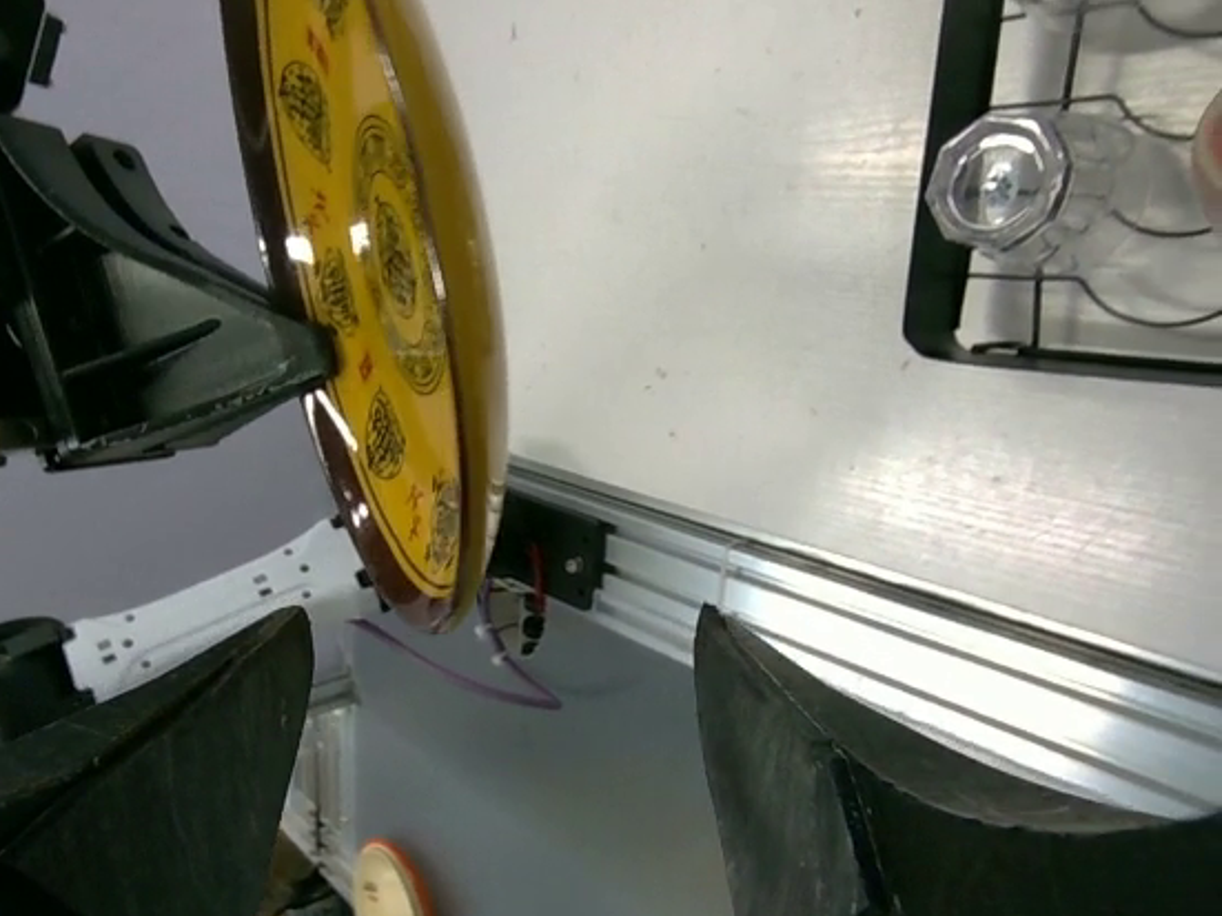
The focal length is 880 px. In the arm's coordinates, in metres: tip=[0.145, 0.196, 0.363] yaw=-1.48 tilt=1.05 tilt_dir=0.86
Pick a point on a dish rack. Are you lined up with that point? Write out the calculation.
Dish rack: pixel (1141, 322)
Spot straight below the gripper: (1162, 459)
Offset right in the image ≈ -0.008 m
Offset up in the image ≈ 0.057 m
Image right, in the arm's axes = (cos(yaw), sin(yaw)) = (cos(-1.48), sin(-1.48)) = (0.091, -0.996)
Image up, in the arm's axes = (-sin(yaw), cos(yaw)) = (0.996, 0.091)
Move = offset right × image right + offset up × image up = -0.008 × (0.091, -0.996) + 0.057 × (0.996, 0.091) = (0.056, 0.013) m
Goal = tip + move = (0.145, 0.196) + (0.056, 0.013) = (0.201, 0.209) m
Length of the move = √(0.056² + 0.013²) = 0.057 m
Lined up (within 0.02 m)? 0.057 ≥ 0.02, so no
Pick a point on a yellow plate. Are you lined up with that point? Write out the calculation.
Yellow plate: pixel (362, 189)
Spot straight below the gripper: (1162, 459)
Offset right in the image ≈ -0.066 m
Offset up in the image ≈ 0.081 m
Image right, in the arm's axes = (cos(yaw), sin(yaw)) = (cos(-1.48), sin(-1.48)) = (0.091, -0.996)
Image up, in the arm's axes = (-sin(yaw), cos(yaw)) = (0.996, 0.091)
Move = offset right × image right + offset up × image up = -0.066 × (0.091, -0.996) + 0.081 × (0.996, 0.091) = (0.075, 0.073) m
Goal = tip + move = (0.145, 0.196) + (0.075, 0.073) = (0.220, 0.269) m
Length of the move = √(0.075² + 0.073²) = 0.105 m
Lined up (within 0.02 m)? 0.105 ≥ 0.02, so no
